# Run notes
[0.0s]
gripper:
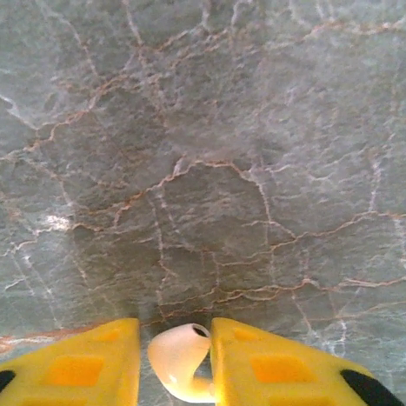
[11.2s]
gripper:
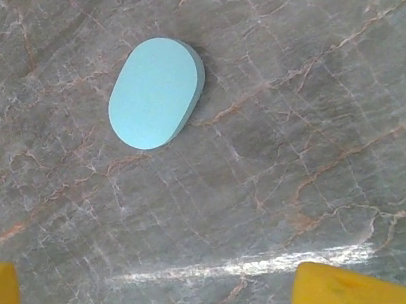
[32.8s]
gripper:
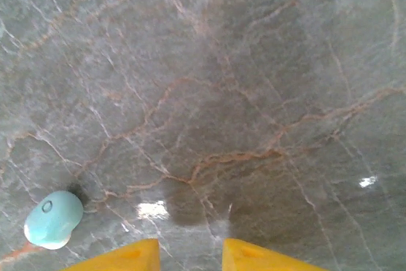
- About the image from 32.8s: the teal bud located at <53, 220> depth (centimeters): 10.5
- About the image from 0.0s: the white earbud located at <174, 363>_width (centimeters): 1.4
